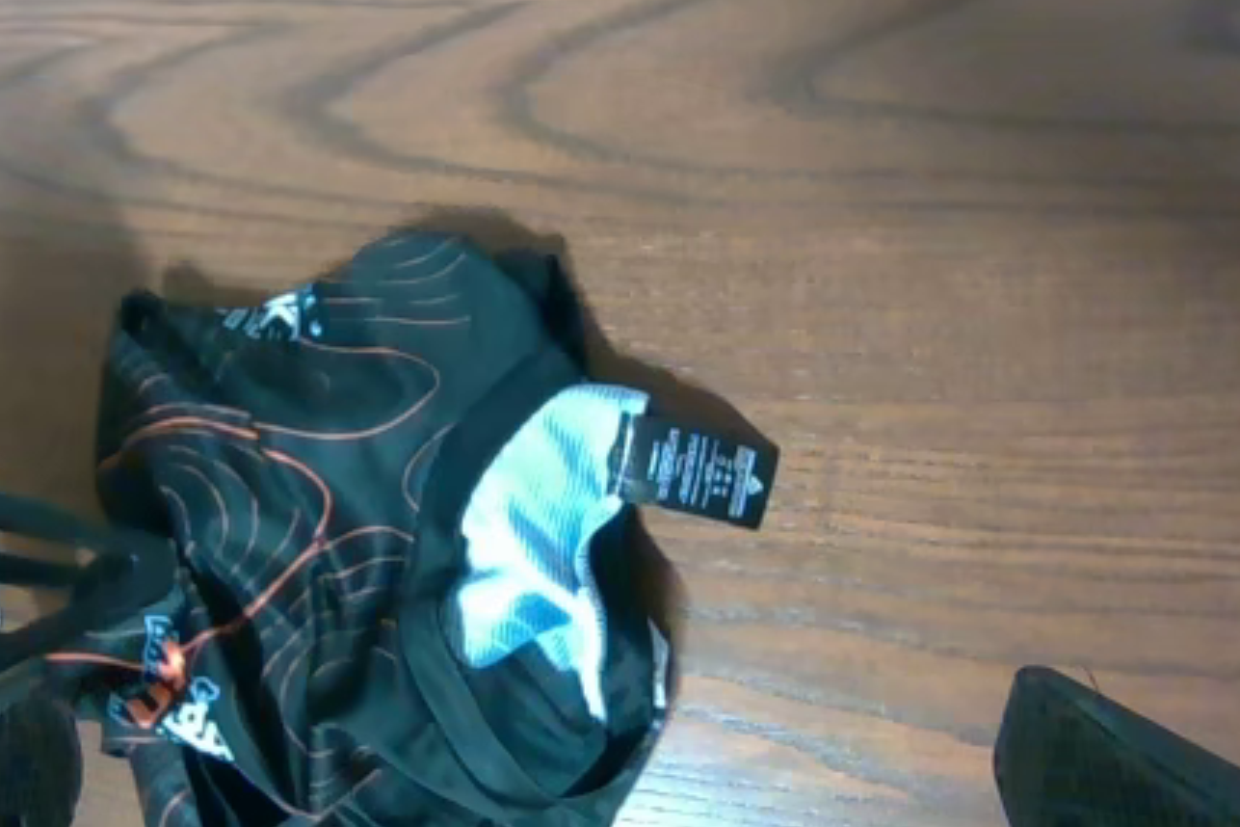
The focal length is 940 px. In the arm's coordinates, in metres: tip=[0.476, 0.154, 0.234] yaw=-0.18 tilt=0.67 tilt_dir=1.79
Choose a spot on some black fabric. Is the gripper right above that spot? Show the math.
Black fabric: at (316, 412)
Where the gripper would land: (734, 628)
Gap right in the picture: about -0.144 m
Gap up in the picture: about 0.075 m
Picture right, in the arm's axes = (cos(yaw), sin(yaw)) = (cos(-0.18), sin(-0.18)) = (0.984, -0.179)
Picture up, in the arm's axes = (-sin(yaw), cos(yaw)) = (0.179, 0.984)
Move = gap right * picture right + gap up * picture up = -0.144 * (0.984, -0.179) + 0.075 * (0.179, 0.984) = (-0.128, 0.100) m
New position = tip + move = (0.476, 0.154) + (-0.128, 0.100) = (0.348, 0.254) m
Distance to move = sqrt((-0.128)^2 + 0.100^2) = 0.162 m
Lined up (within 0.02 m)? 0.162 >= 0.02, so no
